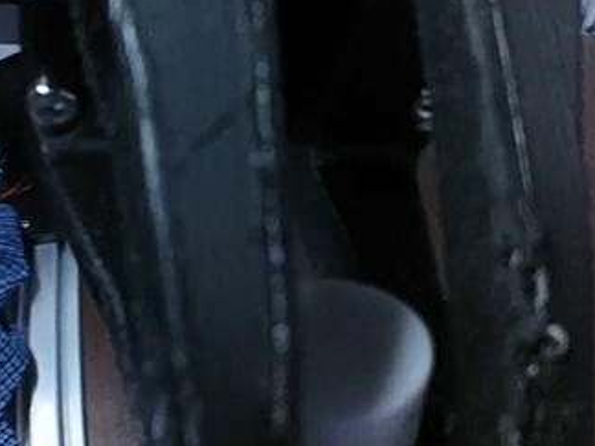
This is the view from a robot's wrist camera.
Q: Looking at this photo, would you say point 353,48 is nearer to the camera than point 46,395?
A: yep
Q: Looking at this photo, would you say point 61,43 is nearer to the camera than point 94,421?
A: yep
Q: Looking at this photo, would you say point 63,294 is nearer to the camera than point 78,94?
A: nope
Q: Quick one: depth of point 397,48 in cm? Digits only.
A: 7.3
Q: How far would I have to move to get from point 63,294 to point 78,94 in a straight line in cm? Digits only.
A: 43.7
